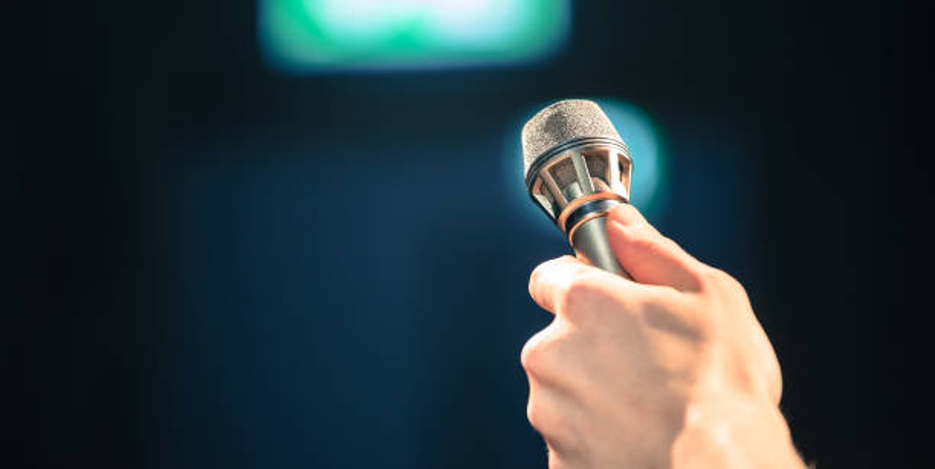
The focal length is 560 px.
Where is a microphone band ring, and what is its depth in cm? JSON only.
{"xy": [582, 203], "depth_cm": 26.1}
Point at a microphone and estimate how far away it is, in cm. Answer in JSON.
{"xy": [578, 174], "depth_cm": 27.4}
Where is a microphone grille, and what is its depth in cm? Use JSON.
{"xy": [562, 127], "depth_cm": 28.6}
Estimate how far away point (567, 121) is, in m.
0.286
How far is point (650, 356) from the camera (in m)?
0.212
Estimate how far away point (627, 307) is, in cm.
21.6
